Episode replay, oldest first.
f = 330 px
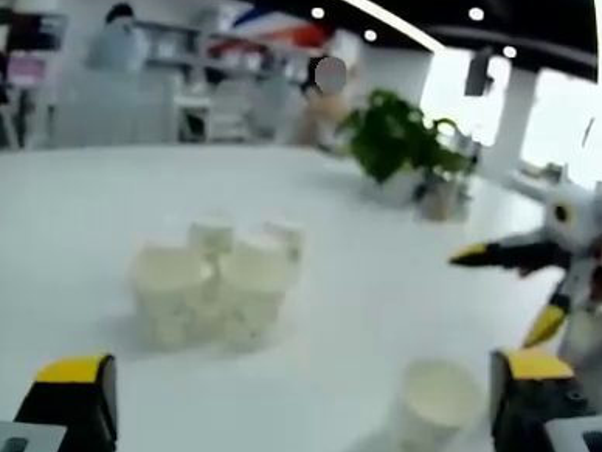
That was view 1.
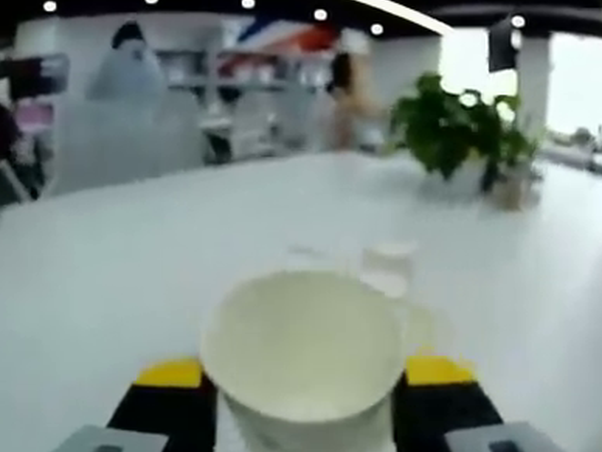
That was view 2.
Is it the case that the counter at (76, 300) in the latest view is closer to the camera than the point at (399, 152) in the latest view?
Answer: yes
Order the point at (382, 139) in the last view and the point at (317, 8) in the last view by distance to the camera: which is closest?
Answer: point at (382, 139) in the last view
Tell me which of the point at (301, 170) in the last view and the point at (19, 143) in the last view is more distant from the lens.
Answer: point at (19, 143) in the last view
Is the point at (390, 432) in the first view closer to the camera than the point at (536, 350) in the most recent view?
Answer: yes
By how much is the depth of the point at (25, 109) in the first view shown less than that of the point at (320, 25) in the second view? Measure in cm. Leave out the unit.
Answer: 321.7
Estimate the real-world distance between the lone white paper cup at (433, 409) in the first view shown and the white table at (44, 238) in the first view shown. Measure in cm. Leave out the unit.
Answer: 53.7
